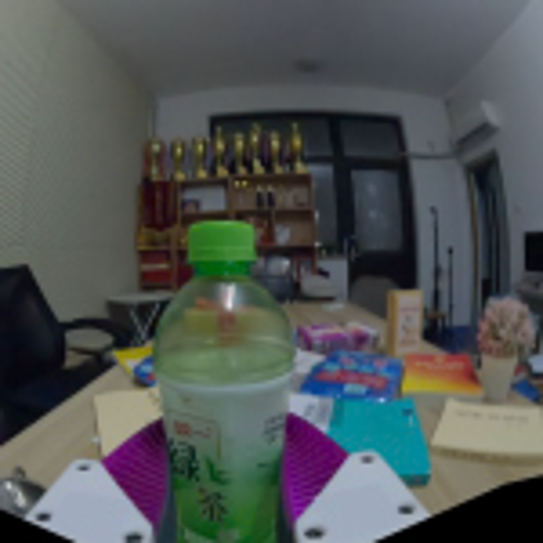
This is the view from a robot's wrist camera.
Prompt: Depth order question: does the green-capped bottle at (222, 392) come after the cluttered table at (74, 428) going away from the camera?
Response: no

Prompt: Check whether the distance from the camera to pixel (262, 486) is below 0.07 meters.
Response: no

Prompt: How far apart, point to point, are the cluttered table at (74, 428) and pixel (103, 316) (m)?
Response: 2.3 meters

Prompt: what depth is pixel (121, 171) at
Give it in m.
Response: 2.6 meters

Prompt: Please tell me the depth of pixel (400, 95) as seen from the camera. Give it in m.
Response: 3.3 meters

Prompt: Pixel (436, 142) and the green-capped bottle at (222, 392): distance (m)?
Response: 4.3 meters

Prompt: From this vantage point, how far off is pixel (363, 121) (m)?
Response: 3.4 meters

